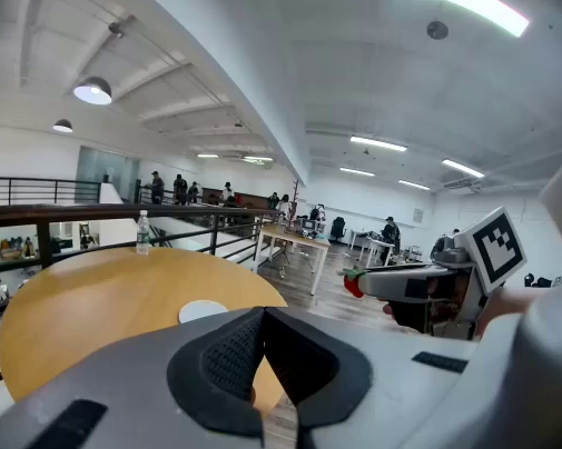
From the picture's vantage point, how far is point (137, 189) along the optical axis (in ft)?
15.43

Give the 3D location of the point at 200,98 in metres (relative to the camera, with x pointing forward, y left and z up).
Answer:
(3.492, 2.025, 3.354)

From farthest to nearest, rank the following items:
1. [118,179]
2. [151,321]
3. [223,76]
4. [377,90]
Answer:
[118,179] > [377,90] > [223,76] > [151,321]

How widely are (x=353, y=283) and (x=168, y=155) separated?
755.5 cm

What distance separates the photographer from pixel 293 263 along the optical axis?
3.48 m

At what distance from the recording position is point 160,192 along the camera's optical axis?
4.98 m

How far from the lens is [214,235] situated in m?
1.60

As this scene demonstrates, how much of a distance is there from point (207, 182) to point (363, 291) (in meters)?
6.63

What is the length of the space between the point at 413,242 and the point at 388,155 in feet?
11.79

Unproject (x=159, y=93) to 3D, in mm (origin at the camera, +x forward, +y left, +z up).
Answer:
(3101, 3123, 3529)

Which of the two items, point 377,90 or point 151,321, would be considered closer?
point 151,321

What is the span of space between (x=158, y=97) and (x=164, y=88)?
20.90 inches

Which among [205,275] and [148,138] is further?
[148,138]

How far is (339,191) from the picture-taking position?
20.352 ft

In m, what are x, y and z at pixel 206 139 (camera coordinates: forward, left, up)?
(5.660, 2.807, 3.308)

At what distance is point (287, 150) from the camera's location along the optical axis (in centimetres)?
324.9

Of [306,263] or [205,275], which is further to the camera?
[306,263]

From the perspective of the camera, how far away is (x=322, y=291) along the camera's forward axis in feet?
8.30

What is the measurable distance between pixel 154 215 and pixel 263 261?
7.819 feet

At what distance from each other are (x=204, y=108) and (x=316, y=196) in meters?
4.70

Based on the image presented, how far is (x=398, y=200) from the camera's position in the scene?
237.41 inches

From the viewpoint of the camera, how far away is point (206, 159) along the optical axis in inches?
236.28

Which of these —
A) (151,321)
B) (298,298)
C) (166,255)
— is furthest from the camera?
(298,298)
